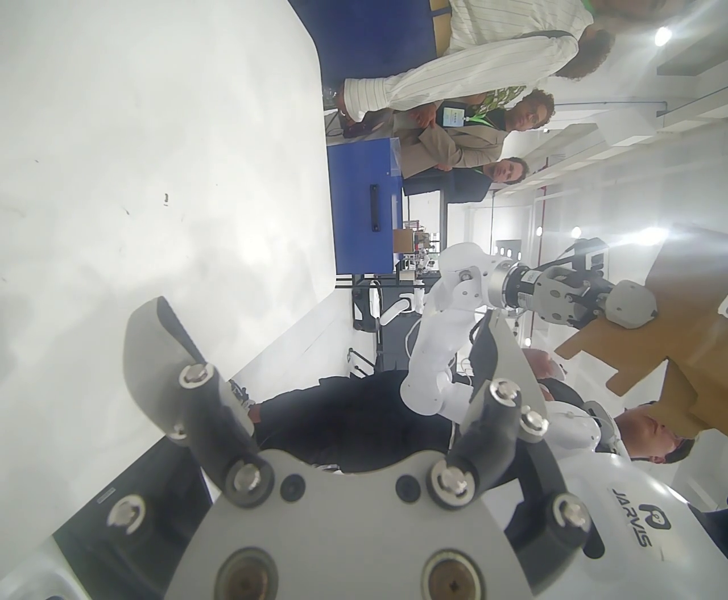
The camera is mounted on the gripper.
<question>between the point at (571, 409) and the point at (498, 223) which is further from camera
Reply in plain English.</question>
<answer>The point at (498, 223), I'd say.</answer>
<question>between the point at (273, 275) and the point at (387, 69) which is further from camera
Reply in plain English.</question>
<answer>The point at (387, 69), I'd say.</answer>
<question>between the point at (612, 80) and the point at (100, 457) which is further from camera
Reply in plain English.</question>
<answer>The point at (612, 80), I'd say.</answer>
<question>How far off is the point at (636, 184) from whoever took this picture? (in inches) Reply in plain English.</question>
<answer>About 179.3 inches from the camera.</answer>
